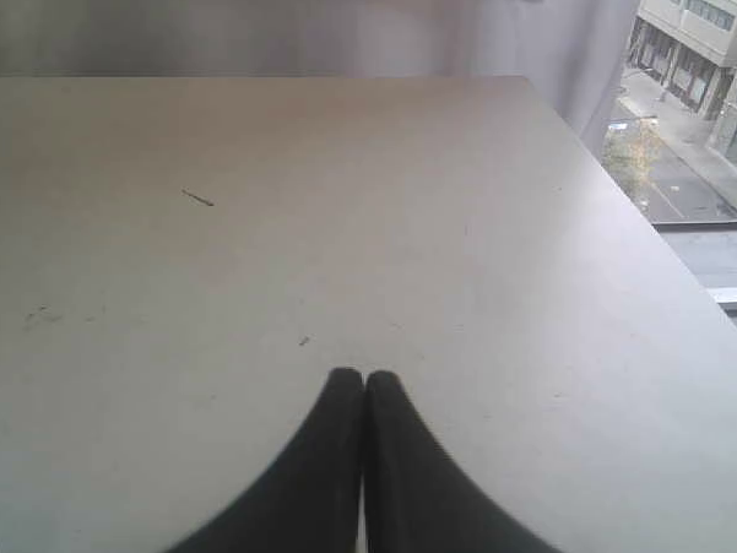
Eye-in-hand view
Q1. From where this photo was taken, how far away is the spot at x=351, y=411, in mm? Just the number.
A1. 98

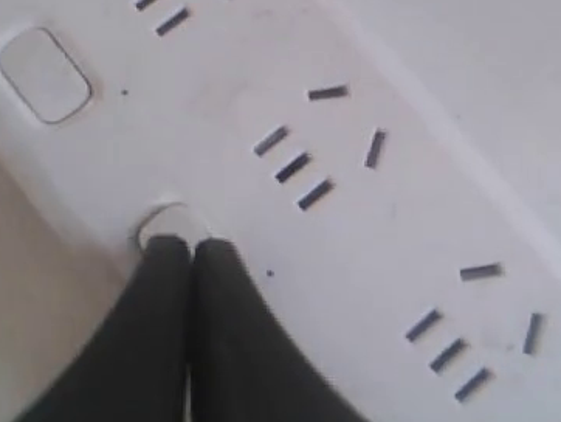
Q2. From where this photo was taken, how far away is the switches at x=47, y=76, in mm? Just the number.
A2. 135

